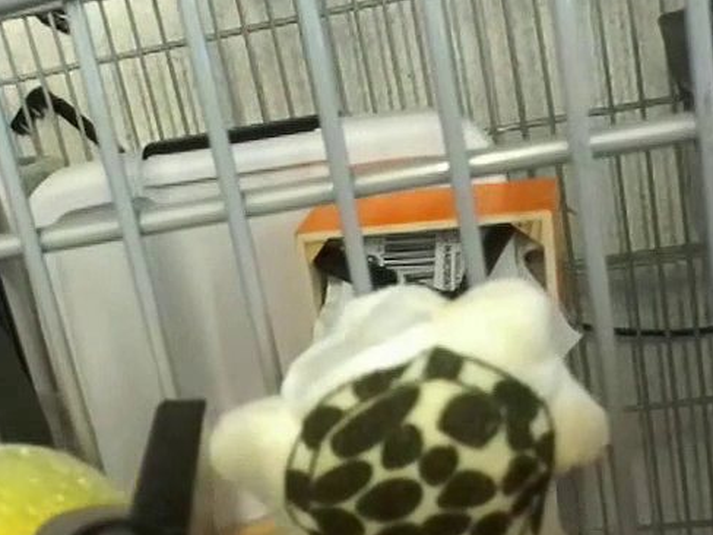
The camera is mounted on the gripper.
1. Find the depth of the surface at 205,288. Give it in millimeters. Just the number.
633
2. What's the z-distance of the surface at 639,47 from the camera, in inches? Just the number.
30.4
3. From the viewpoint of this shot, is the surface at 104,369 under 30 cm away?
No
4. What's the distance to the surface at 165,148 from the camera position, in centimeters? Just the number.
63.2
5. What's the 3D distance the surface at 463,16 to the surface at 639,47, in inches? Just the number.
5.0
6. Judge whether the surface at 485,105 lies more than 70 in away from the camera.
No
